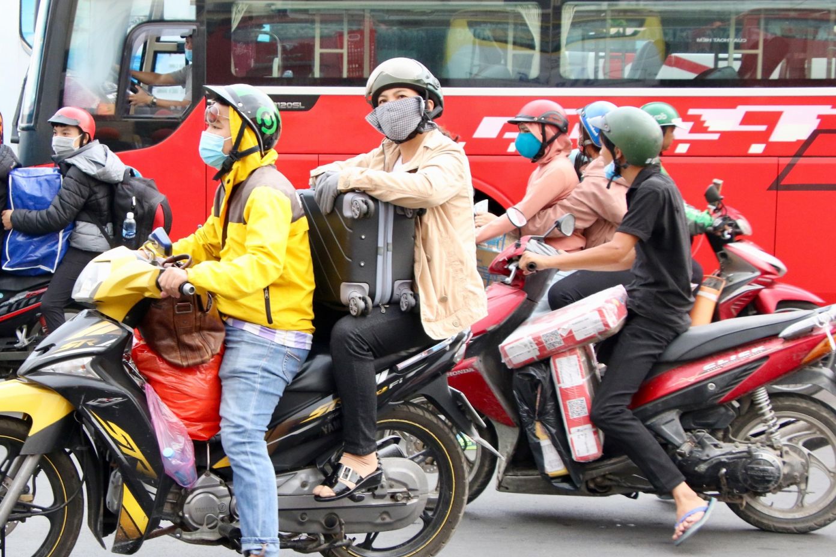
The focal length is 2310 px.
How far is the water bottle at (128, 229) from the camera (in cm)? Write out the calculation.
Endpoints: (130, 211), (128, 247)
Physical size ≈ 15.7 cm
Size in pixels = √((130 - 128)² + (247 - 211)²) = 36 px
Distance from the camera = focal length · physical size / size in pixels = 2310 · 15.7 / 36 = 1007.4 cm
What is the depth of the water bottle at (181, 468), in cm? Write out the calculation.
Endpoints: (192, 447), (192, 487)
Physical size ≈ 13.3 cm
Size in pixels = 487 - 447 = 40 px
Distance from the camera = focal length · physical size / size in pixels = 2310 · 13.3 / 40 = 768.1 cm
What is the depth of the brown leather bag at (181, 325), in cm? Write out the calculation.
Endpoints: (138, 329), (225, 329)
Physical size ≈ 29.0 cm
Size in pixels = 225 - 138 = 87 px
Distance from the camera = focal length · physical size / size in pixels = 2310 · 29.0 / 87 = 770.0 cm
